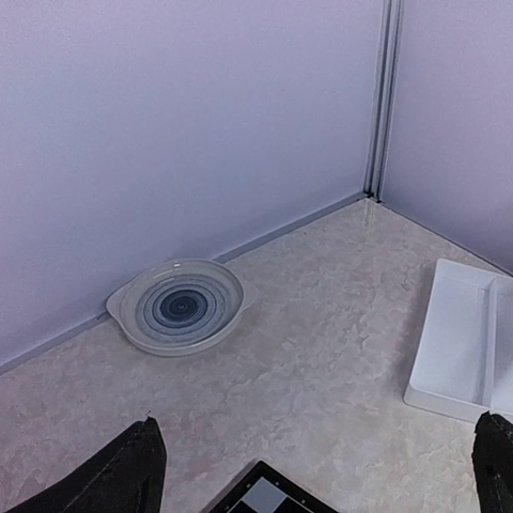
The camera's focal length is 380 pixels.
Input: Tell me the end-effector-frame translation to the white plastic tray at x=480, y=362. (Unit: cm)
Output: right by 22.8 centimeters, then down by 24.5 centimeters, then forward by 29.0 centimeters
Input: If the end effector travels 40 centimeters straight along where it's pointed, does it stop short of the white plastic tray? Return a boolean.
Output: false
